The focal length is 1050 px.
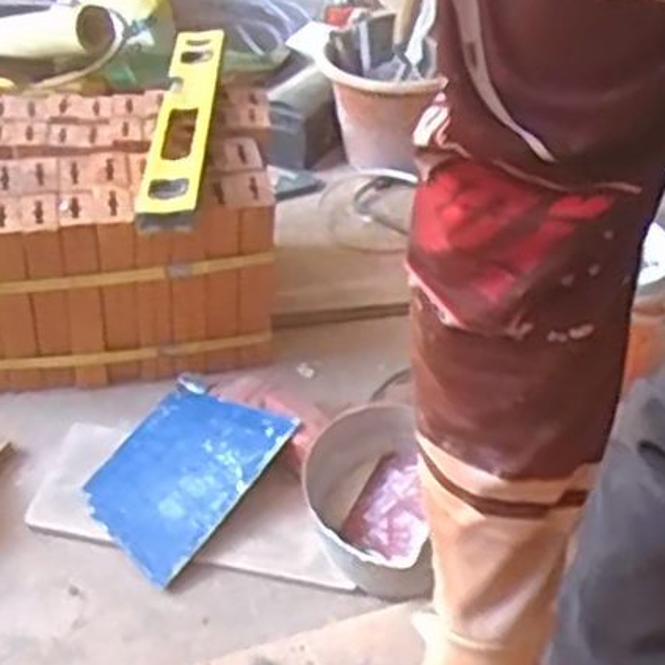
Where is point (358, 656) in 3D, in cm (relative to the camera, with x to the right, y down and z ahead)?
(2.2, 28.5, 92.1)

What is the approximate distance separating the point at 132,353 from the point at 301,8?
41.04 inches

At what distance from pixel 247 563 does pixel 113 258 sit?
341 mm

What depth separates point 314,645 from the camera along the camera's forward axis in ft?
3.042

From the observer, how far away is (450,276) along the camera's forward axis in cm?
42.3

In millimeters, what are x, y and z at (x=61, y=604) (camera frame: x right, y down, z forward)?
(-253, 254, 951)

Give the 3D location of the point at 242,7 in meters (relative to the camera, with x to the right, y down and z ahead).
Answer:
(-0.165, -0.587, 1.894)

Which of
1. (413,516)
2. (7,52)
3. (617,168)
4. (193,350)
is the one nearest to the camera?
(617,168)

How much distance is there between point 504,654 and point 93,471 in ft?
2.310

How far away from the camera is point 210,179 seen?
1.097 m

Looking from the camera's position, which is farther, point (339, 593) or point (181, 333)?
point (181, 333)

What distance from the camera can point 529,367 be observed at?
1.396 feet

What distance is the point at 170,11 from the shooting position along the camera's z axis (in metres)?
1.673

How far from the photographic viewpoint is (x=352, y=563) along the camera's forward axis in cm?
94.5

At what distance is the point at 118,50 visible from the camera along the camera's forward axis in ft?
4.739

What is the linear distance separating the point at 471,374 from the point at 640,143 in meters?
0.108

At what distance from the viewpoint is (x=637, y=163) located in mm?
397

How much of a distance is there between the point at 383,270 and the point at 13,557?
1.958 feet

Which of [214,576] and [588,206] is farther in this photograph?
[214,576]

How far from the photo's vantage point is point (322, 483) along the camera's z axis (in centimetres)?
107.8

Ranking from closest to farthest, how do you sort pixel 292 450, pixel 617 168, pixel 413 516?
pixel 617 168 → pixel 413 516 → pixel 292 450

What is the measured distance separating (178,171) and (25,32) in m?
0.642
